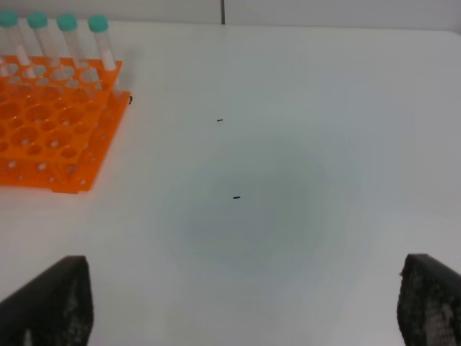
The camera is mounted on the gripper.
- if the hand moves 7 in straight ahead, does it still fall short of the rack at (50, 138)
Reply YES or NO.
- YES.
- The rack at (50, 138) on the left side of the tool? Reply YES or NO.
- YES.
